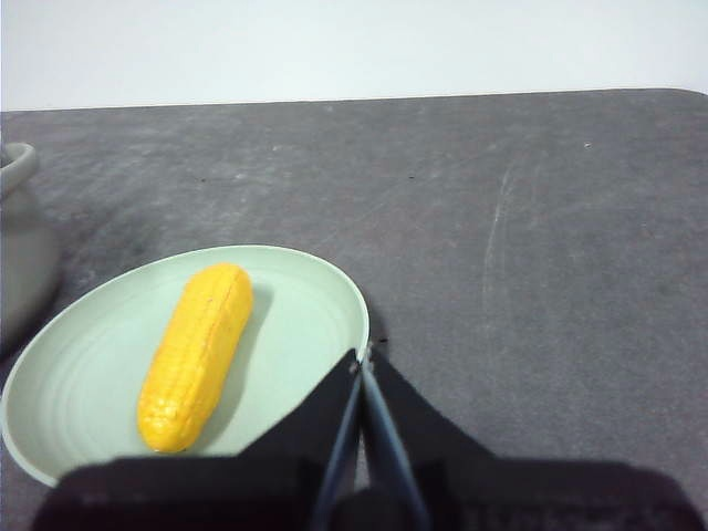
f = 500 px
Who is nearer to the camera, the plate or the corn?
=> the corn
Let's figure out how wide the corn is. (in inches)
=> 1.5in
